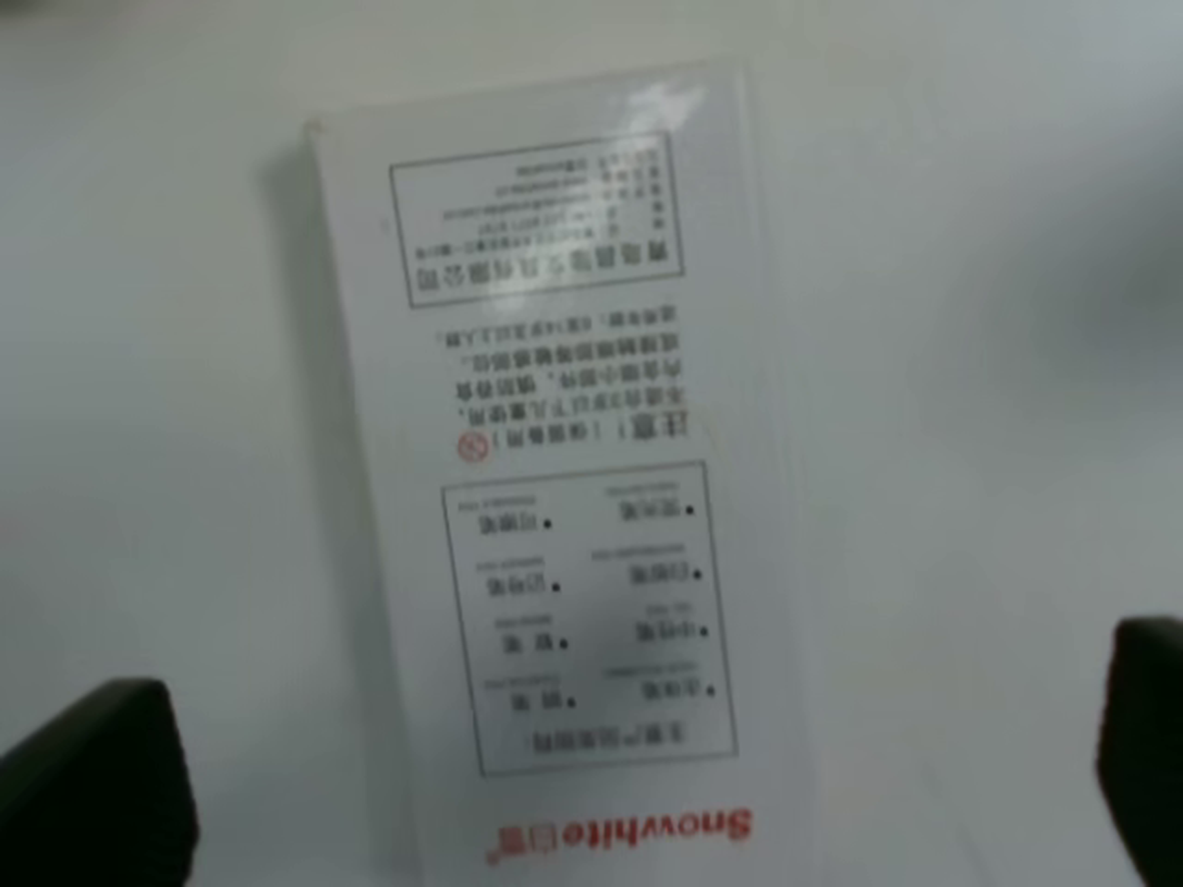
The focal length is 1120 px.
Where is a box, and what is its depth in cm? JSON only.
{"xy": [573, 536], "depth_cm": 20.0}
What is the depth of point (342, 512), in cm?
24.2
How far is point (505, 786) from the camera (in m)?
0.211
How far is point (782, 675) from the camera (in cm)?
20.4
